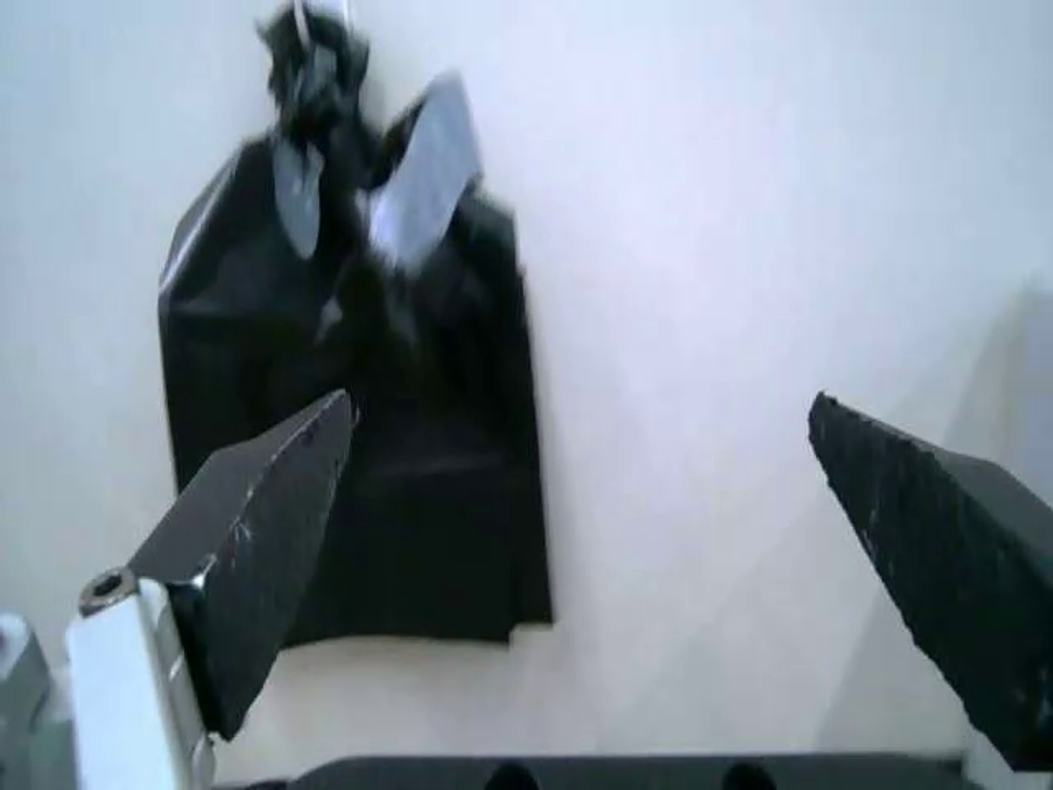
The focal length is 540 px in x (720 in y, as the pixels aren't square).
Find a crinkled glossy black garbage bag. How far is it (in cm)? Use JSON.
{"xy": [433, 552], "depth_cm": 48.0}
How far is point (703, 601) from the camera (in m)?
0.522
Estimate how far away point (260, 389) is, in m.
0.461
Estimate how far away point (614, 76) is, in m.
0.434
